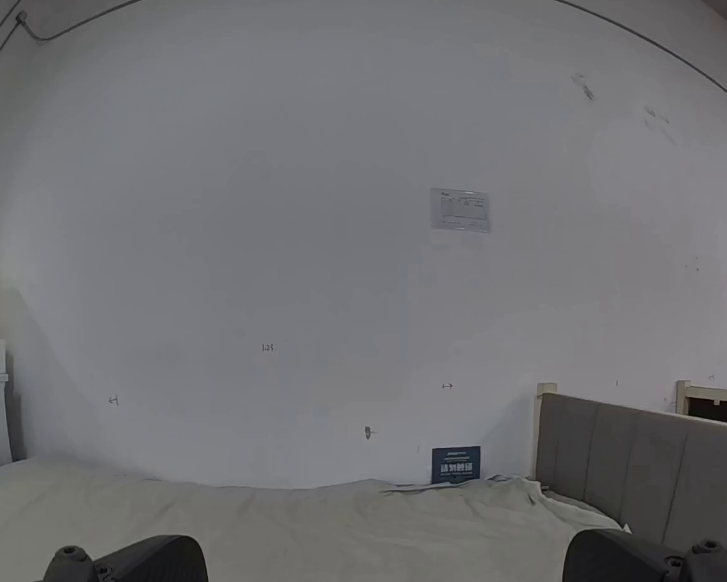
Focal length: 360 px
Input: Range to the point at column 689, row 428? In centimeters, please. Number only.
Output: 43.1
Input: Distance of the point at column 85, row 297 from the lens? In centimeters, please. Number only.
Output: 118.7
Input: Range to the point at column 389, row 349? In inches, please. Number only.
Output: 46.2
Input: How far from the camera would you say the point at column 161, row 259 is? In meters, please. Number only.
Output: 1.215
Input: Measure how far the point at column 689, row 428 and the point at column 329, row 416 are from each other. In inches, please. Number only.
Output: 39.9
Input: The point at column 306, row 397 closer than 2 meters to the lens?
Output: yes
